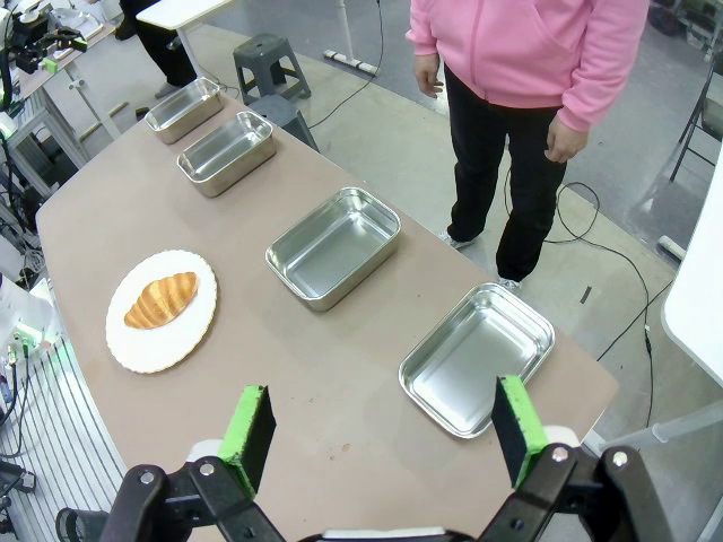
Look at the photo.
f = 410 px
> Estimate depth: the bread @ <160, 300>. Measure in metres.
~0.591 m.
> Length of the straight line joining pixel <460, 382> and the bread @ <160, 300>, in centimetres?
~46.5 cm.
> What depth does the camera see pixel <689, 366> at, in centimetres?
~125.1 cm.
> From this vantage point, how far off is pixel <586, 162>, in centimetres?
~182.1 cm.
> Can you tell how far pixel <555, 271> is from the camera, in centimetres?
~155.5 cm.
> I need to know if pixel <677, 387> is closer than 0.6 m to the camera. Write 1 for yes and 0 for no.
0
